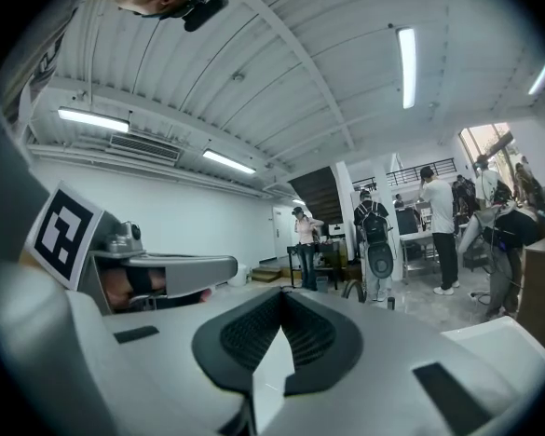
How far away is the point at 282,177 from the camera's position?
3.752 meters

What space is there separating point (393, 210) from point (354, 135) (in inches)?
64.94

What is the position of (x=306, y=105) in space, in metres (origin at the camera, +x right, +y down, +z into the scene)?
(0.493, -1.669, 1.719)

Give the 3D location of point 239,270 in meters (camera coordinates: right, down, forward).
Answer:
(-0.793, 1.268, 3.243)

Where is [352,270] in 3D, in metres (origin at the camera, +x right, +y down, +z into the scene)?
(1.604, 1.067, 2.483)

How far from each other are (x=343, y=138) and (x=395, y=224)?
1.956m

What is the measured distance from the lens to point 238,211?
415.0 cm

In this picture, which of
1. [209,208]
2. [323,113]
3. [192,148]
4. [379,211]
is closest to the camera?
[379,211]

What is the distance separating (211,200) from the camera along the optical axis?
11.641 feet

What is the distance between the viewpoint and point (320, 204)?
4.586 metres

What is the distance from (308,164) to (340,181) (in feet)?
2.934

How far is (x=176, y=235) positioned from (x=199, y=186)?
133.1 cm

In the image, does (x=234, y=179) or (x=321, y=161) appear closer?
(x=321, y=161)

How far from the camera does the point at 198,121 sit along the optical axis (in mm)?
1769

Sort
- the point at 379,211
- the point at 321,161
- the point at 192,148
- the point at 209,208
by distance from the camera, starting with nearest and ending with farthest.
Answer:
1. the point at 379,211
2. the point at 192,148
3. the point at 321,161
4. the point at 209,208

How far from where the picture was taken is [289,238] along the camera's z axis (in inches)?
226.90

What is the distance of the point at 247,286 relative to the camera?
309.9 centimetres

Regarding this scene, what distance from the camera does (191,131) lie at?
1.991 m

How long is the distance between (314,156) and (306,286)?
286.1cm

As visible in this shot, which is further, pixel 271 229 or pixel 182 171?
pixel 271 229

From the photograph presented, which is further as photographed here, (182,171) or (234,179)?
(234,179)

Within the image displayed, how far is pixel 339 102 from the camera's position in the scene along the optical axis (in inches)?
63.27

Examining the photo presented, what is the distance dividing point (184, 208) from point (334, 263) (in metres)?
3.502
